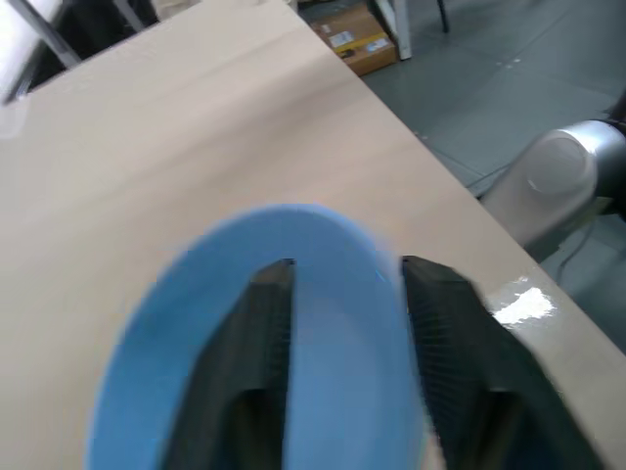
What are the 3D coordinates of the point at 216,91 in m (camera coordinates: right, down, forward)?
(-0.098, -0.148, 0.390)

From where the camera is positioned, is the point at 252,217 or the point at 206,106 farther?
the point at 206,106

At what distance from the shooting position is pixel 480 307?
0.074 metres

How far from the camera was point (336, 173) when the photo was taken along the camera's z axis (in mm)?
276

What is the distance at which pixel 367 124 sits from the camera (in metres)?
0.294

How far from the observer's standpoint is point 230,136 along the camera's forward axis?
1.121 ft

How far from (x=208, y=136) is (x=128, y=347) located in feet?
0.751

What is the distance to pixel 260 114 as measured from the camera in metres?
0.345

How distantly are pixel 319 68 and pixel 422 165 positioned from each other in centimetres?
16.1

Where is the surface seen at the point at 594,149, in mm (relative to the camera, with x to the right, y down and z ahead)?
(262, -81, 354)

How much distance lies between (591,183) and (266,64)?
0.333 metres

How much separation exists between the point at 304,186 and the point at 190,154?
130 millimetres

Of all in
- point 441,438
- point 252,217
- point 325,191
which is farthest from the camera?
point 325,191

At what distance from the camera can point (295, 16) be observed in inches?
16.38

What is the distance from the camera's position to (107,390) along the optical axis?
16.3cm

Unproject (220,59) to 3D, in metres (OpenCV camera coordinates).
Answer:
(-0.102, -0.196, 0.423)

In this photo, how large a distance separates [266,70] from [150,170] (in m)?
0.151

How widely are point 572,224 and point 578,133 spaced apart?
0.100m

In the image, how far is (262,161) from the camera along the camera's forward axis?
309 mm

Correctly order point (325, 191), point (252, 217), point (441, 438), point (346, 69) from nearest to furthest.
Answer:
point (441, 438) → point (252, 217) → point (325, 191) → point (346, 69)

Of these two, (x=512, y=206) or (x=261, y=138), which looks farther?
(x=512, y=206)

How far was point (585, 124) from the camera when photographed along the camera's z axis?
37.8 cm

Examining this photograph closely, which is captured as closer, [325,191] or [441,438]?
[441,438]
